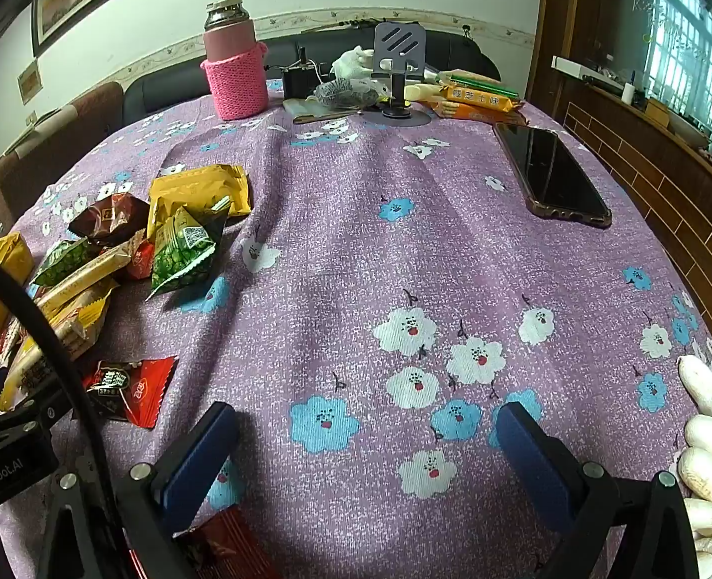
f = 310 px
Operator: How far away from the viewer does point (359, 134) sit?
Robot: About 25.3 centimetres.
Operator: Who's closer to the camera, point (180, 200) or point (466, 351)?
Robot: Point (466, 351).
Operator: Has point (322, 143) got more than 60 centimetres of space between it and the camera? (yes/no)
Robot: No.
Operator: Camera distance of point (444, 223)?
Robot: About 17.2 centimetres.
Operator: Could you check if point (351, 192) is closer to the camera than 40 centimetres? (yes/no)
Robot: Yes.
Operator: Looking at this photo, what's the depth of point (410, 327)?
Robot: About 12.8 centimetres.
